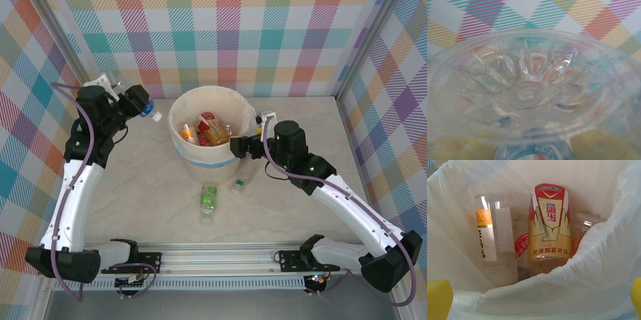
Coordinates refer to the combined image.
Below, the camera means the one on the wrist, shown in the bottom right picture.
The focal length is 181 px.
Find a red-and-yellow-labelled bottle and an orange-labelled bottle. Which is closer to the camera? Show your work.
Red-and-yellow-labelled bottle: pixel (550, 226), depth ~ 25.6 cm
Orange-labelled bottle: pixel (491, 242), depth ~ 28.5 cm
Comparison: 25.6 < 28.5
Answer: red-and-yellow-labelled bottle
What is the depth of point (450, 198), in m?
0.27
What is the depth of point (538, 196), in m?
0.29
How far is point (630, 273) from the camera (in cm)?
12.9
